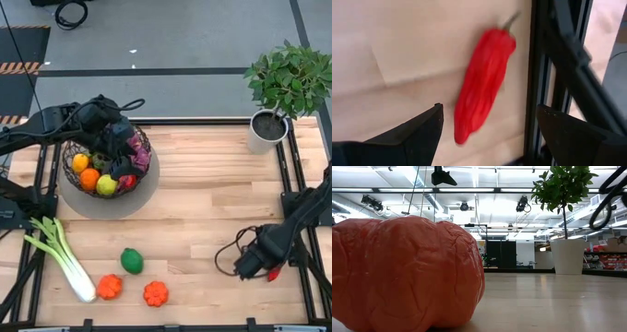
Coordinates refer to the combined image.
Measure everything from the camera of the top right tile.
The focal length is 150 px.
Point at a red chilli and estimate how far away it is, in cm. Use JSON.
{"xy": [484, 83], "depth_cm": 14.4}
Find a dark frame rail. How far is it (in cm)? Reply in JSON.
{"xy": [543, 76], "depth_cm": 19.2}
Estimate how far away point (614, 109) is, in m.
0.126
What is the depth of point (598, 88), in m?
0.130
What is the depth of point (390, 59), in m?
0.129
